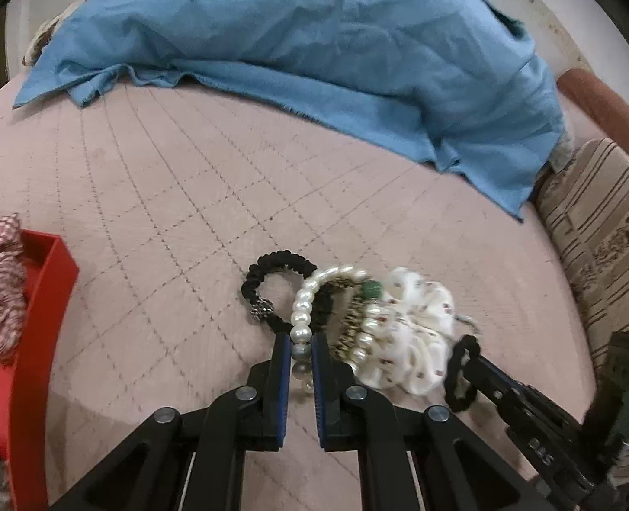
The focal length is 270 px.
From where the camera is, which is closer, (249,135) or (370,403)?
(370,403)

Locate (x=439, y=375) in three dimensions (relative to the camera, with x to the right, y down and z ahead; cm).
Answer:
(8.2, 7.6, 14.5)

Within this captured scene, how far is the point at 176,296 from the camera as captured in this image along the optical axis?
0.460 feet

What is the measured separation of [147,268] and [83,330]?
0.058m

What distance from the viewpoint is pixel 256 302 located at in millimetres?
150

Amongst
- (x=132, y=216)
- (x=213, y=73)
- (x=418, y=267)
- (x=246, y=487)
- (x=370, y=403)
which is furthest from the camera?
(x=213, y=73)

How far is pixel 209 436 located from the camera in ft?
0.176

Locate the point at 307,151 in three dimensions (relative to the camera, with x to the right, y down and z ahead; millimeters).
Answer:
(-7, -108, 261)

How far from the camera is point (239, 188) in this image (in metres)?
0.203

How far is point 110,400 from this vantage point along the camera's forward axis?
3.68 inches

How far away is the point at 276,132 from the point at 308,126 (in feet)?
0.165

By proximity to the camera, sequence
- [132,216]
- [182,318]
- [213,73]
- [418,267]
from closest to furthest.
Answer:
[182,318] → [132,216] → [418,267] → [213,73]

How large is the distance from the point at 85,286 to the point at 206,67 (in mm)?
324

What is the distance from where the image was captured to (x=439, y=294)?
0.169m

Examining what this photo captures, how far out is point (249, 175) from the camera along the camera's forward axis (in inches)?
8.44

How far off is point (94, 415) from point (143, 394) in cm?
3.5

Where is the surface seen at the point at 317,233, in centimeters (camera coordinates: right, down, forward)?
(0.2, -1.7, 20.4)

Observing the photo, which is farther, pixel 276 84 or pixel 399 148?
pixel 399 148

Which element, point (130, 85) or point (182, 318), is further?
point (130, 85)

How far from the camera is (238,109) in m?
0.273

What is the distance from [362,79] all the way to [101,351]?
1.346ft

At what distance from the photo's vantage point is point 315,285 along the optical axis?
0.144 m

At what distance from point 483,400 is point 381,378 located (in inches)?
4.92
